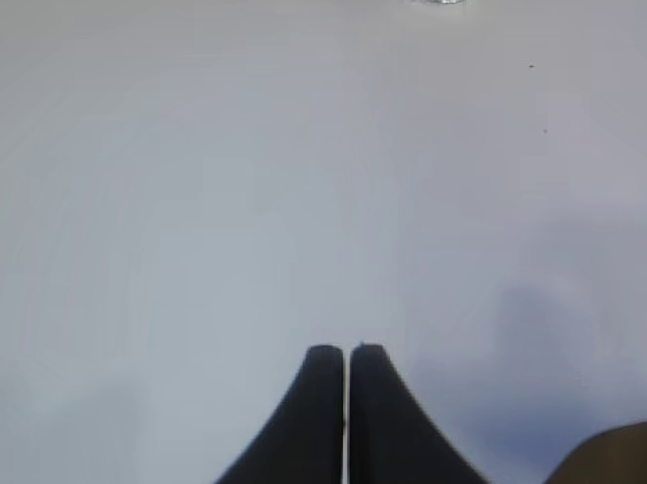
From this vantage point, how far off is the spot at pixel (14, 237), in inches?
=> 14 in
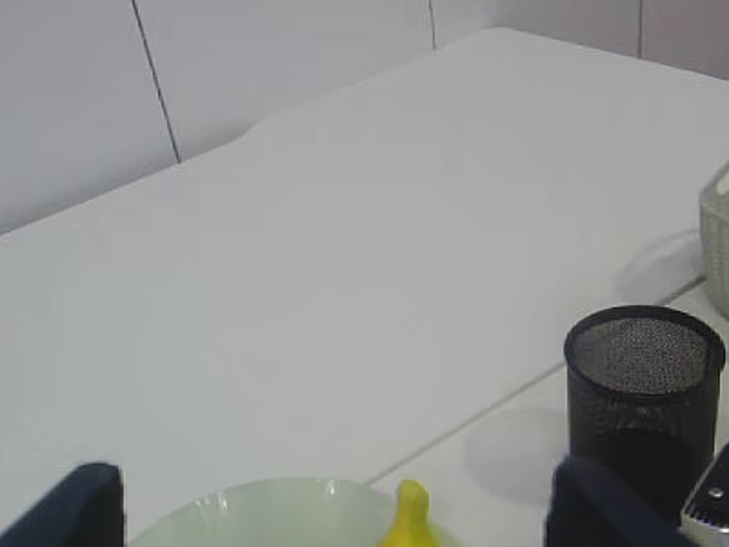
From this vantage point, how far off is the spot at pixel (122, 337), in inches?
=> 30 in
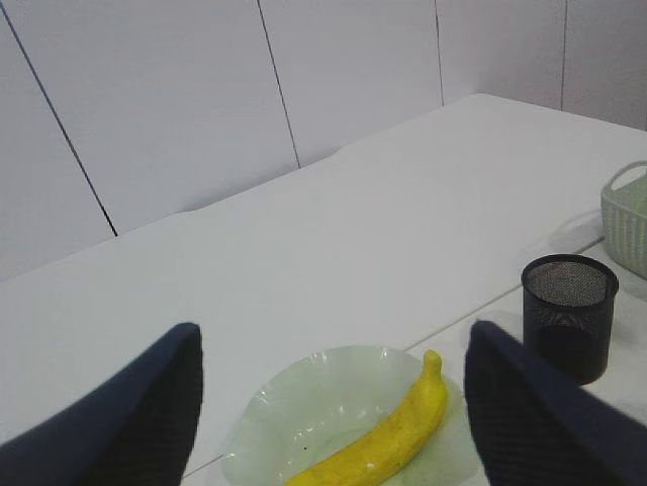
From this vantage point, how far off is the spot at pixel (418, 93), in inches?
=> 46 in
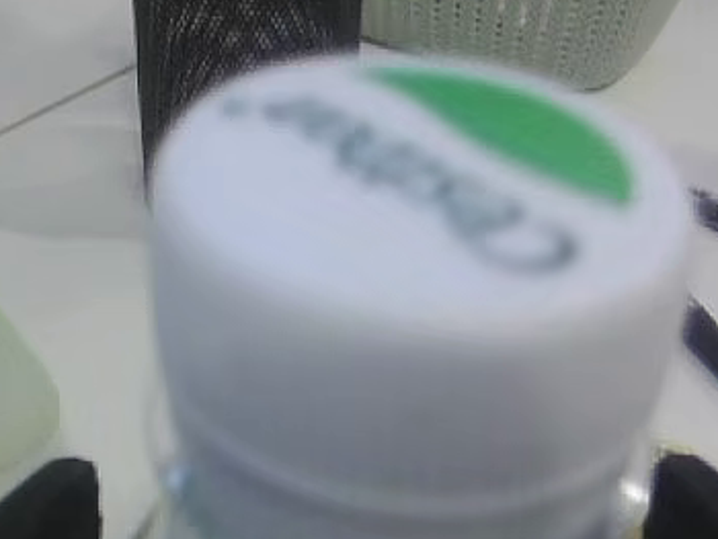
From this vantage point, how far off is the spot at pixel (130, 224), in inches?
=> 15 in
